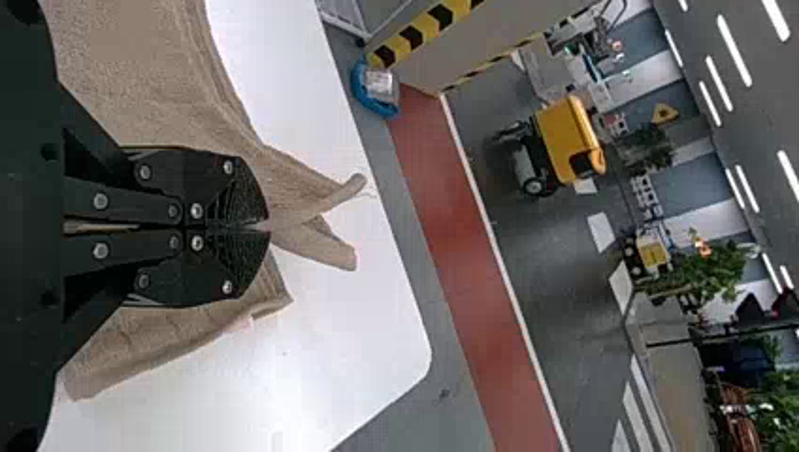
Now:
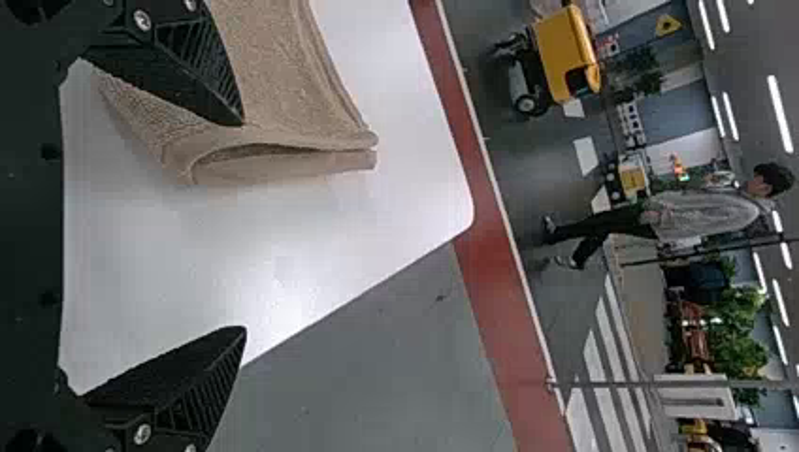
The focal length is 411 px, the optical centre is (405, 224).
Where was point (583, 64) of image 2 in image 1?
[586, 149]
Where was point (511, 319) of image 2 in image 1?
[525, 413]
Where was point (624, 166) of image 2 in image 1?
[642, 241]
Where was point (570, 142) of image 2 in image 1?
[582, 219]
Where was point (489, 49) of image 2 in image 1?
[493, 137]
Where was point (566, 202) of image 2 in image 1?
[581, 281]
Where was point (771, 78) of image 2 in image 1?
[781, 153]
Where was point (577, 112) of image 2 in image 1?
[589, 188]
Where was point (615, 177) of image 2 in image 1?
[634, 253]
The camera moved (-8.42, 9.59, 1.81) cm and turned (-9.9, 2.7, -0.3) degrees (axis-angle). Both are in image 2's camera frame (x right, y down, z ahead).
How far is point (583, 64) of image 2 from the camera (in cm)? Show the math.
Match in image 1: (586, 149)
Lens distortion: small
With the camera's turn undone = (586, 149) rotated by (9.9, -2.7, 0.3) degrees = (572, 76)
Disparity in y = 76 − 64 = 12 px
Pixels from centre = 76 − 224 = -148 px
Depth = (focal length × move down − pixels from centre × move ahead) ÷ disparity = (411 × 9.59 − (-148) × 1.81) ÷ 12 = (3941.49 − (-267.88)) ÷ 12 = 4209.37 ÷ 12 = 350.8 cm
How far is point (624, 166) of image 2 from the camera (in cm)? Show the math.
Match in image 1: (642, 241)
Lens distortion: small
With the camera's turn undone = (642, 241) rotated by (9.9, -2.7, 0.3) degrees = (619, 171)
Disparity in x = 619 − 624 = -5 px, too small to triangulate
Depth by eye ≈ 788.6 cm
